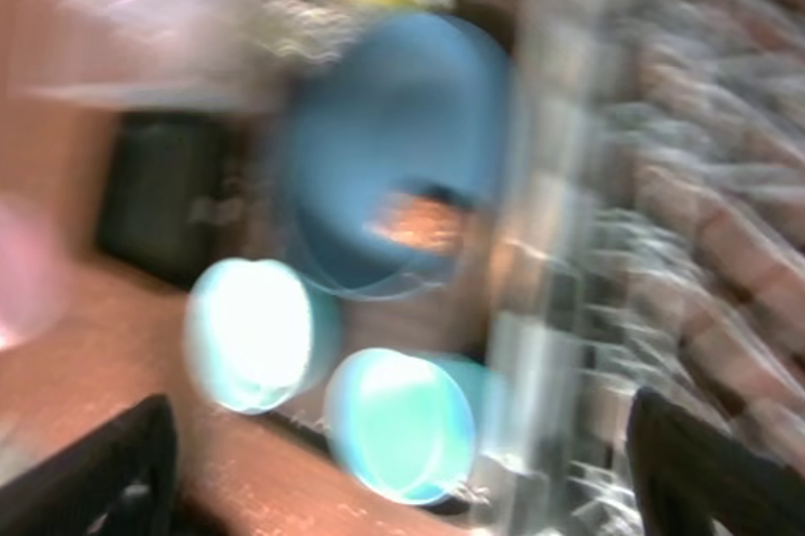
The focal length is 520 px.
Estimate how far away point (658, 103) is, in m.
0.295
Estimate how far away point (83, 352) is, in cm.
69.4
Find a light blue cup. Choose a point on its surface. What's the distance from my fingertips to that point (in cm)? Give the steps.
Where the fingertips would meet: at (406, 437), depth: about 9.5 cm
Light blue cup: at (404, 402), depth: about 30.7 cm
Forward = object depth - fingertip depth = 30.7 - 9.5 = 21.2 cm
Right of the fingertips: about -0.2 cm
Down from the fingertips: about 5.7 cm
Total distance = sqrt(forward^2 + right^2 + down^2) = sqrt(21.2^2 + (-0.2)^2 + 5.7^2) = 22.0 cm
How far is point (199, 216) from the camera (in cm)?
56.1
